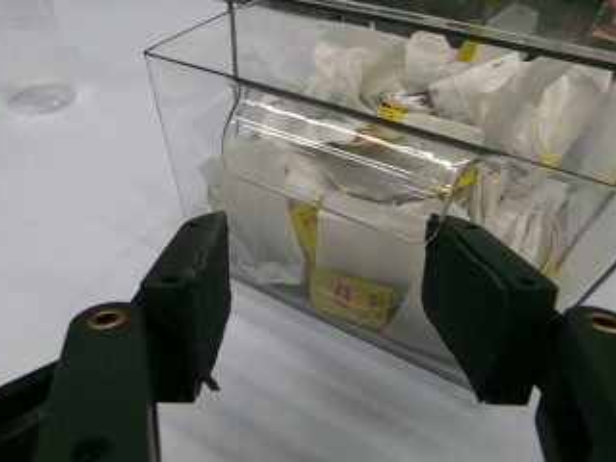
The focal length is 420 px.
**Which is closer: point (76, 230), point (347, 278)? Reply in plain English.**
Point (347, 278) is nearer the lens.

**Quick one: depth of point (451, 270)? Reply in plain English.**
The depth is 0.091 m.

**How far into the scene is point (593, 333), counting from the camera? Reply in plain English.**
It's 0.066 m away.

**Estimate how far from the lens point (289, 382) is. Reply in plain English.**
0.167 m.

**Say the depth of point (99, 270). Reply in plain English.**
Roughly 0.199 m.

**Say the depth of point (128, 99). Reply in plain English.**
The depth is 0.316 m.

